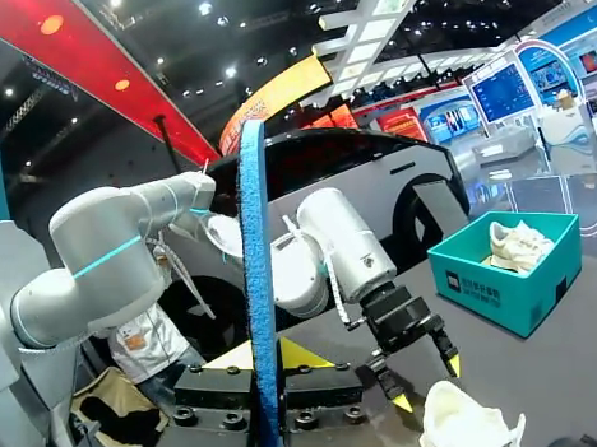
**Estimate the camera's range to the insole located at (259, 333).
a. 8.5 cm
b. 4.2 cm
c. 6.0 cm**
a

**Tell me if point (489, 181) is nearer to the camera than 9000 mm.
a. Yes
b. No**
a

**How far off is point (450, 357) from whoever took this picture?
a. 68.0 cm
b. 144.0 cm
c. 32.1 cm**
c

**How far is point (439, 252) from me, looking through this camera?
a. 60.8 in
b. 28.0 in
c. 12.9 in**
b

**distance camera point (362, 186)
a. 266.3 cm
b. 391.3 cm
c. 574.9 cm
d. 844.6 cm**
a

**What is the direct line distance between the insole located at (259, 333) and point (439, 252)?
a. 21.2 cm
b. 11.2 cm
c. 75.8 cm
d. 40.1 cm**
c

